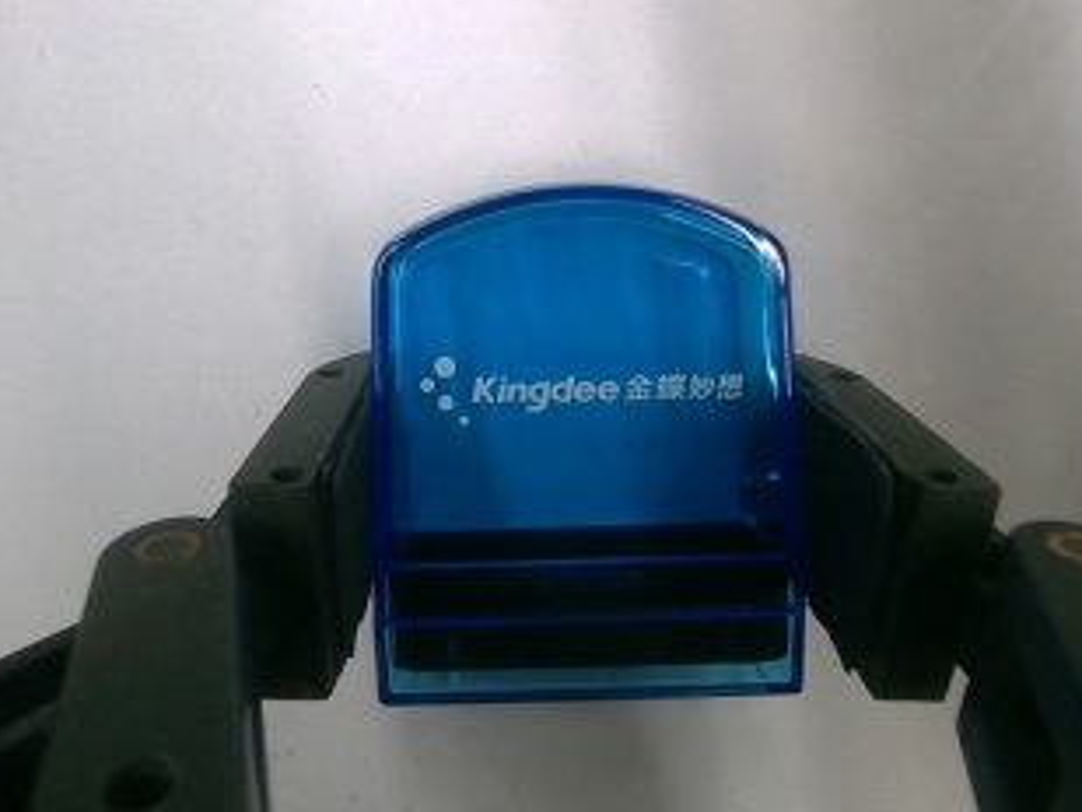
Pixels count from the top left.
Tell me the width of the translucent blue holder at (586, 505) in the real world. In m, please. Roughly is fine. 0.04 m
